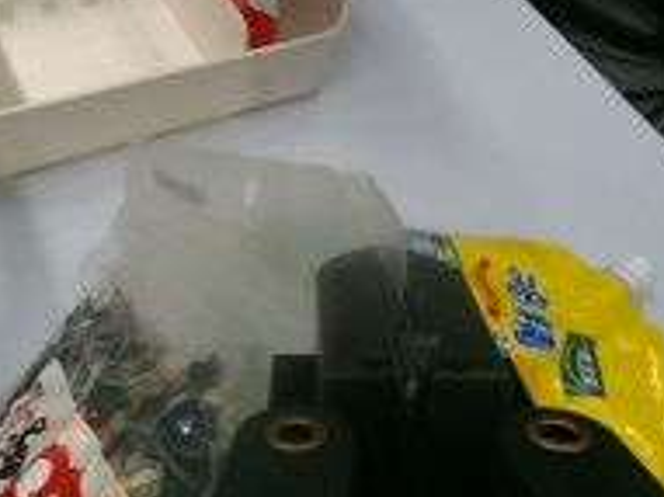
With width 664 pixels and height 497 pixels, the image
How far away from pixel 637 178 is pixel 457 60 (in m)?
0.134

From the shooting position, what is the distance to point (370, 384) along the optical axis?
0.075 m

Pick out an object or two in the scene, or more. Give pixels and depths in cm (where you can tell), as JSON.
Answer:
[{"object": "bag", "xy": [95, 439]}, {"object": "tray", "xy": [147, 116], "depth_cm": 38.6}]

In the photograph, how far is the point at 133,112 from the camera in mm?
379

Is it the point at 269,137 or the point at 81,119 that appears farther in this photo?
the point at 269,137

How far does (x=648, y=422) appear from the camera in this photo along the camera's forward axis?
33.2cm

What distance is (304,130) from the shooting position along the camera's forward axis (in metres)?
0.430

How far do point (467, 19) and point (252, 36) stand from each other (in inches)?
7.57

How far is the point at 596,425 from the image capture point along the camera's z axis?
7.2 cm

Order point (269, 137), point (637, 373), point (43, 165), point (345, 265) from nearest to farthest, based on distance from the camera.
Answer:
1. point (345, 265)
2. point (637, 373)
3. point (43, 165)
4. point (269, 137)

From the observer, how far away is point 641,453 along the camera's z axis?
0.321m

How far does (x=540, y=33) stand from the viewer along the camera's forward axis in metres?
0.524

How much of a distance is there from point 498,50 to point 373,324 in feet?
1.493

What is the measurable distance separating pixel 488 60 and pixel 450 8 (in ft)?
0.179

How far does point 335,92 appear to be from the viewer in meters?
0.455

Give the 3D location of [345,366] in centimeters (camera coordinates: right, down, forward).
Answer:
(0.1, 1.2, 7.6)

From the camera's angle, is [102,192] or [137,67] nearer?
[102,192]

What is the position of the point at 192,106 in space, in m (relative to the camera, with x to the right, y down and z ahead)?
(-0.074, -0.075, 0.399)
